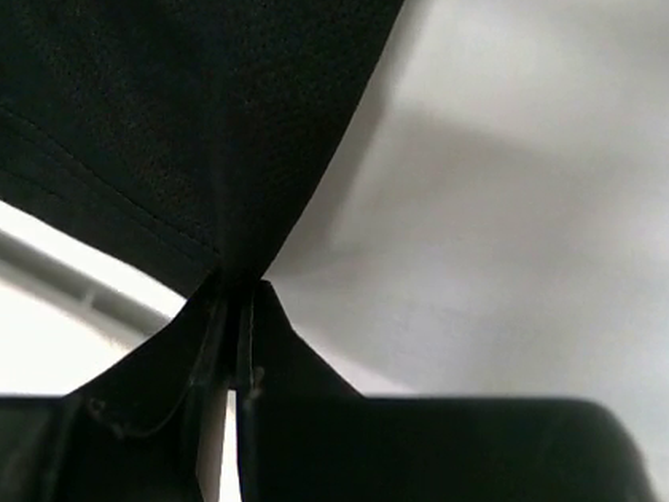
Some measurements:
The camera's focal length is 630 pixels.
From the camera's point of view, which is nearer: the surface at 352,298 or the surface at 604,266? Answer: surface at 604,266
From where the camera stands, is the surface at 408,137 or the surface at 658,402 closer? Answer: surface at 408,137
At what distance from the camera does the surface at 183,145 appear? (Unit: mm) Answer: 131
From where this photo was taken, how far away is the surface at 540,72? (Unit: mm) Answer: 94
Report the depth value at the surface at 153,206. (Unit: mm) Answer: 150
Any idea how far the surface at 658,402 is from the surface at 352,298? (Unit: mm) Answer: 65
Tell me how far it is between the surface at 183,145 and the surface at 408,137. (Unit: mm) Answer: 50
